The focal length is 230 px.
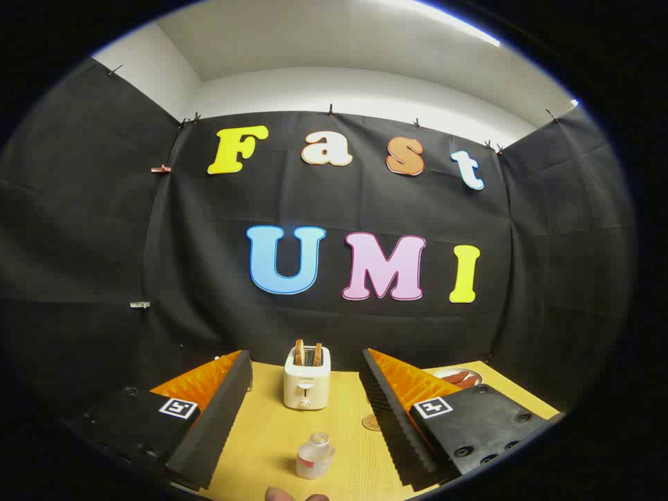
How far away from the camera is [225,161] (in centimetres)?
90.5

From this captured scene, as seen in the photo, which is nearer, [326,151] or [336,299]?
[336,299]

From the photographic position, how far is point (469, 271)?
953mm

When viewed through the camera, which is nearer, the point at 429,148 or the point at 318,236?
the point at 318,236

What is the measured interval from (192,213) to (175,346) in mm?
686

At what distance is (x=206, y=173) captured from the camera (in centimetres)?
88.8

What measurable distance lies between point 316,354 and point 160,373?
2.648 feet

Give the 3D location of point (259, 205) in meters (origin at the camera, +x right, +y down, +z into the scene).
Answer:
(-0.304, -0.215, 0.887)

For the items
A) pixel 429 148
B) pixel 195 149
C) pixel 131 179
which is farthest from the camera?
pixel 429 148

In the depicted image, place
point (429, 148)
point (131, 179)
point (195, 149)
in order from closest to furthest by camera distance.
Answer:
1. point (131, 179)
2. point (195, 149)
3. point (429, 148)

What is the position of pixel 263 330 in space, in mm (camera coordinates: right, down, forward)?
(-270, 358, 804)

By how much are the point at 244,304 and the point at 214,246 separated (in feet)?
0.969

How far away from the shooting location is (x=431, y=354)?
87.2 cm

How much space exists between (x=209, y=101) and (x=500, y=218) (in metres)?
1.948

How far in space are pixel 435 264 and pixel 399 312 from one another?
0.949 feet

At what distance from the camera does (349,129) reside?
39.67 inches

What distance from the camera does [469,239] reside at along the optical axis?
3.212ft

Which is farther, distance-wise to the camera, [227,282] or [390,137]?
[390,137]

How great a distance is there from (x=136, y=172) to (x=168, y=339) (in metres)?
0.875

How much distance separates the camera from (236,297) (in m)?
0.807

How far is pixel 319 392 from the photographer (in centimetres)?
46.6

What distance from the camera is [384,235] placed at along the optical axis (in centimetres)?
92.0

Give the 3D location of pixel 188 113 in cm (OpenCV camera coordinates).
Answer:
(-88.9, -103.4, 96.8)
